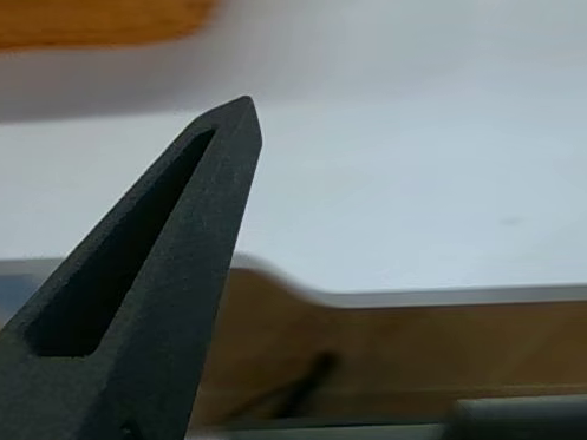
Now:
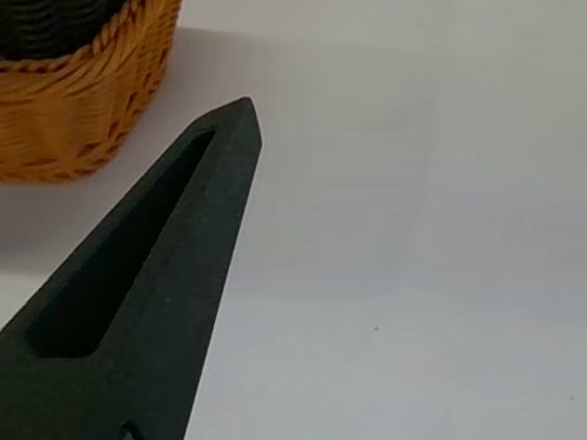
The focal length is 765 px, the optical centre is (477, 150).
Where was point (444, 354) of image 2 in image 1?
[491, 124]
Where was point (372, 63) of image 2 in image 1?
out of view
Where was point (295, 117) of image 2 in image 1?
out of view
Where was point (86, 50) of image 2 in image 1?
out of view
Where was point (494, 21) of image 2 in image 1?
out of view
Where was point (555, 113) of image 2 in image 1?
out of view
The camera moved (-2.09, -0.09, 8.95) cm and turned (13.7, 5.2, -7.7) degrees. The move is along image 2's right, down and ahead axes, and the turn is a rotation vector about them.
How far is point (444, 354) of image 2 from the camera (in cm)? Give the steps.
Match in image 1: (491, 124)
Lens distortion: small
With the camera's turn undone = (491, 124) rotated by (-13.7, -5.2, 7.7) degrees = (412, 306)
Shift in y = 306 - 354 = -48 px
Pixels from centre = 306 - 150 = 156 px
Depth = (focal length × move down - pixels from centre × move ahead) / shift = (765 × (-0.09) - 156 × 8.95) / (-48) = (-68.85 - 1396.2) / (-48) = -1465.05 / (-48) = 30.5 cm
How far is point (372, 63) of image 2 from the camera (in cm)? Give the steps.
Match in image 1: out of view, so can't triangulate
Depth ≈ 46.7 cm
